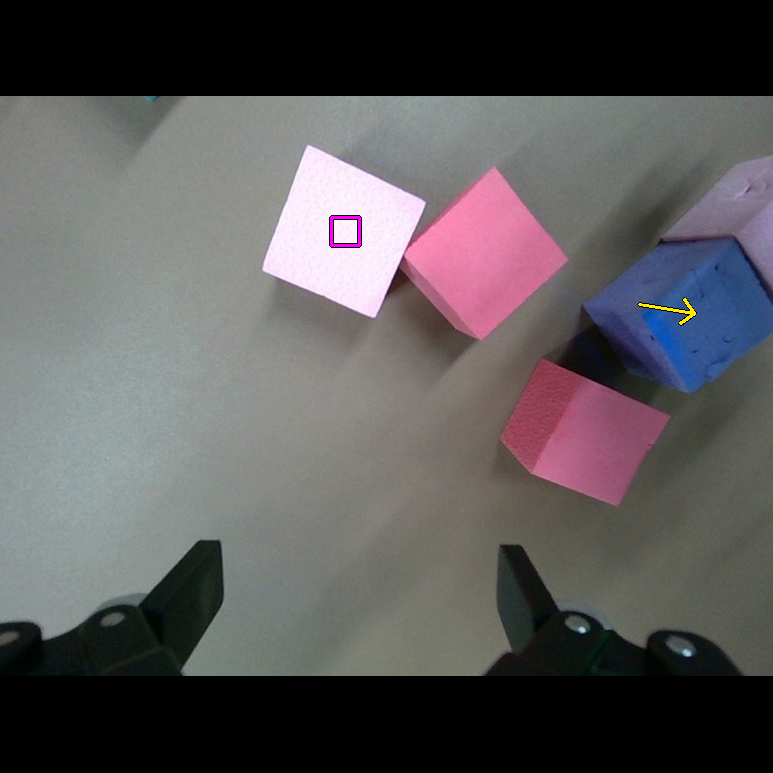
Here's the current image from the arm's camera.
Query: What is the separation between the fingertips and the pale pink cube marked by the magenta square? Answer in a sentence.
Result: From the end effector fingertips to the pale pink cube marked by the magenta square it is 147mm.
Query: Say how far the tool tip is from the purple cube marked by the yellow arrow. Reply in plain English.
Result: Straight-line range from the fingertips to the purple cube marked by the yellow arrow: 216mm.
